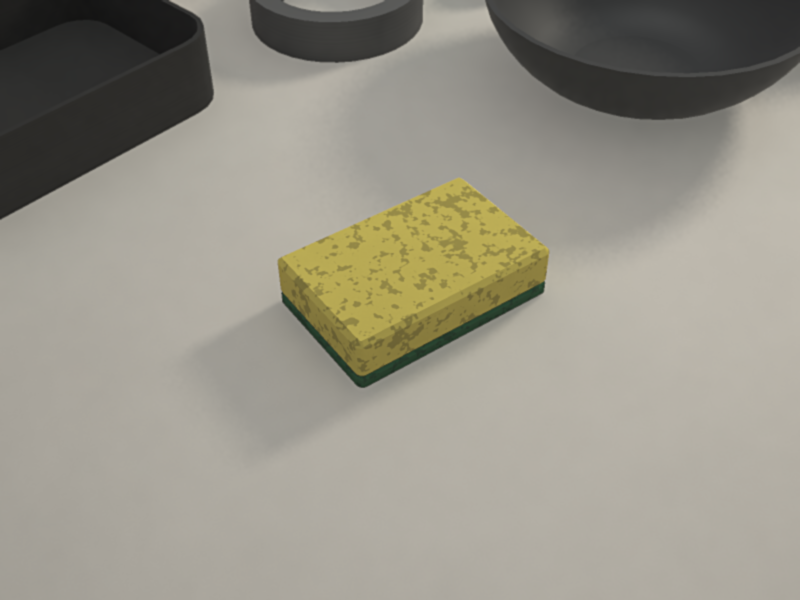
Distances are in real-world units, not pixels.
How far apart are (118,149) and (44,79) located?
81mm

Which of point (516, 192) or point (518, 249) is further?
point (516, 192)

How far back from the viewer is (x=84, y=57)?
0.537m

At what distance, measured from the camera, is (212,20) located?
57.1 cm

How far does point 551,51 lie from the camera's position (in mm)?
447

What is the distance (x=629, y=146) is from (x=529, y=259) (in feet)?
0.409

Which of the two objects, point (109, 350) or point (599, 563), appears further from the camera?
point (109, 350)

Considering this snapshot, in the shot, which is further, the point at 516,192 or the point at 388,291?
the point at 516,192

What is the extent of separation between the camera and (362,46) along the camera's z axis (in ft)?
1.753

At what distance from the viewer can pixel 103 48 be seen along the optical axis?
0.544 meters

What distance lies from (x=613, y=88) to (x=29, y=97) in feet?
0.953

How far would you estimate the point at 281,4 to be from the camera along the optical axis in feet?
1.755

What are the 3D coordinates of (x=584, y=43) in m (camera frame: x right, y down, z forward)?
(0.100, -0.139, 0.543)

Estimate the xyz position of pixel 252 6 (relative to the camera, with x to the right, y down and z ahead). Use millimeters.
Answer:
(-80, -160, 547)

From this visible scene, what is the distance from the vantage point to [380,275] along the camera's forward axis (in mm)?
383

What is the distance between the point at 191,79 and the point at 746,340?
285 mm

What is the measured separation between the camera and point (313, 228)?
440mm
